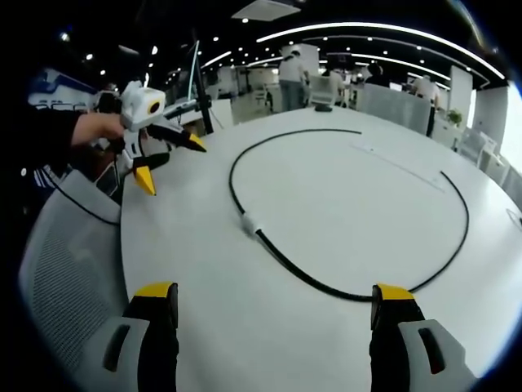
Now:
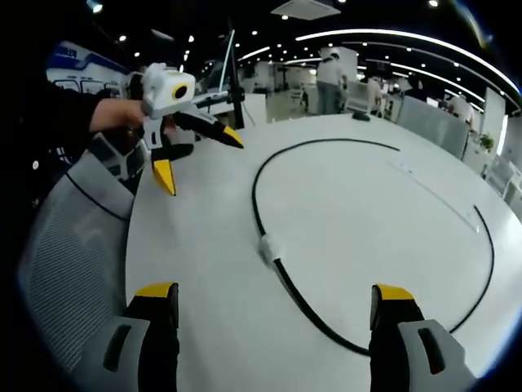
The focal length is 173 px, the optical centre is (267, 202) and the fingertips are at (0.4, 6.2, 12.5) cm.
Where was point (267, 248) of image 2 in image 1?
[248, 222]
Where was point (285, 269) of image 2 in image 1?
[266, 237]
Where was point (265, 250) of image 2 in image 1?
[247, 224]
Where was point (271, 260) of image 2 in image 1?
[253, 232]
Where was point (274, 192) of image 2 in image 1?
[250, 182]
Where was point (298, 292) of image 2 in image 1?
[283, 255]
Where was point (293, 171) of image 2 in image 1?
[264, 162]
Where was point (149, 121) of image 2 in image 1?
[129, 133]
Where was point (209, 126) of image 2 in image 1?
[177, 136]
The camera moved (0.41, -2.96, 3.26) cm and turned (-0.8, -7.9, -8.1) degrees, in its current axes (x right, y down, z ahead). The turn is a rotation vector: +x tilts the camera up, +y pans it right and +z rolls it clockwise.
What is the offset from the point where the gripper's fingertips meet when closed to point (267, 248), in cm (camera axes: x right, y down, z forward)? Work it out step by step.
Same point in image 1: (248, 222)
Lens distortion: small
Corrected for the turn = (248, 222) rotated by (0.8, 7.9, 8.1) degrees = (269, 218)
Parallax in y = 218 − 248 = -30 px
Pixels from centre = 218 − 202 = 16 px
Depth = (focal length × move down − pixels from centre × move ahead) / parallax = (173 × (-2.96) − 16 × 3.26) / (-30) = (-512.08 − 52.16) / (-30) = -564.24 / (-30) = 18.8 cm
Right of the camera = (x − centre x) × depth / focal length = (267 − 267) × 18.8 / 173 = 0.0 cm
Down from the camera = (y − centre y) × depth / focal length = (248 − 202) × 18.8 / 173 = 5.0 cm
Offset = (right, down, depth) − fingertips = (0.0, 5.0, 18.8) − (0.4, 6.2, 12.5) = (-0.4, -1.2, 6.3) cm
Would the fingertips close on that exact spot? no
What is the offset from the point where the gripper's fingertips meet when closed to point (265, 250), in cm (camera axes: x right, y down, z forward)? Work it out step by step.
Same point in image 1: (247, 224)
Lens distortion: small
Corrected for the turn = (247, 224) rotated by (0.8, 7.9, 8.1) degrees = (268, 220)
Parallax in y = 220 − 250 = -30 px
Pixels from centre = 220 − 202 = 18 px
Depth = (focal length × move down − pixels from centre × move ahead) / parallax = (173 × (-2.96) − 18 × 3.26) / (-30) = (-512.08 − 58.68) / (-30) = -570.76 / (-30) = 19.0 cm
Right of the camera = (x − centre x) × depth / focal length = (265 − 267) × 19.0 / 173 = -0.2 cm
Down from the camera = (y − centre y) × depth / focal length = (250 − 202) × 19.0 / 173 = 5.3 cm
Offset = (right, down, depth) − fingertips = (-0.2, 5.3, 19.0) − (0.4, 6.2, 12.5) = (-0.6, -0.9, 6.5) cm
Would the fingertips close on that exact spot? no
